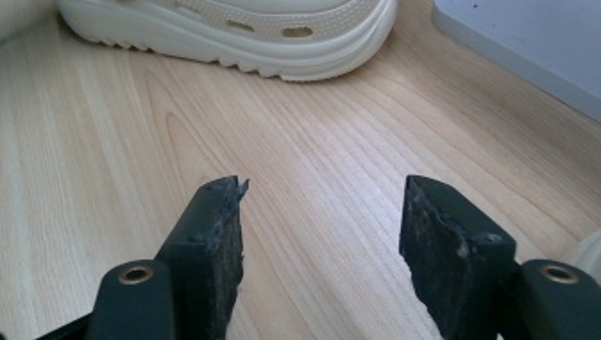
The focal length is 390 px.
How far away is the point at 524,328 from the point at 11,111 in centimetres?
33.4

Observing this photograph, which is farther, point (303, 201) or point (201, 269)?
point (303, 201)

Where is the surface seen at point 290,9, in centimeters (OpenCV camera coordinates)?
(-0.5, -8.3, 20.5)

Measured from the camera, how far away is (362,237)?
182 mm

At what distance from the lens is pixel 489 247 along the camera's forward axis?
0.07 m

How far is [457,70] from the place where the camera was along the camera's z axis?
0.747ft

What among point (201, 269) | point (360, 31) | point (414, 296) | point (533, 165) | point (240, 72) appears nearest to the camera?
point (201, 269)

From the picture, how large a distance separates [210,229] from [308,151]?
14.3 centimetres

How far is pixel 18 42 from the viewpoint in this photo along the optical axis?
0.33 meters

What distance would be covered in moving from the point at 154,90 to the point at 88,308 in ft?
0.47

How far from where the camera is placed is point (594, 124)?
19.5cm

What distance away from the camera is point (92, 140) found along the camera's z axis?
247 mm

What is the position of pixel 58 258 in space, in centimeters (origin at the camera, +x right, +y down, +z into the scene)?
(-13.1, 4.8, 20.3)

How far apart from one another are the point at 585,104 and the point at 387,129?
0.316 ft

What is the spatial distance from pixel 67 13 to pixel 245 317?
253mm

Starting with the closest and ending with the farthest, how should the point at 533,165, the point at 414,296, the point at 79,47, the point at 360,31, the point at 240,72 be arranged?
the point at 414,296 → the point at 533,165 → the point at 360,31 → the point at 240,72 → the point at 79,47

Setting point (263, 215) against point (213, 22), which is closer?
point (263, 215)

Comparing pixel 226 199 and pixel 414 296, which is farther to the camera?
pixel 414 296

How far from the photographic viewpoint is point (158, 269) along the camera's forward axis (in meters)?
0.07

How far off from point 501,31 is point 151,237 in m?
0.23

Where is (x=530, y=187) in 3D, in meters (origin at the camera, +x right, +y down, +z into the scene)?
(0.107, 0.008, 0.182)

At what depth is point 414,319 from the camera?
6.24 inches

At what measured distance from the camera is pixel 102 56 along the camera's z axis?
0.962ft
